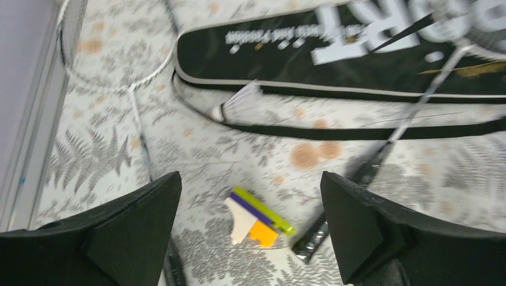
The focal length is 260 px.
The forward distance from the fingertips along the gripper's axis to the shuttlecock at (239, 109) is 18.8 cm.
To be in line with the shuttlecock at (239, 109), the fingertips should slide 1.9 cm left.
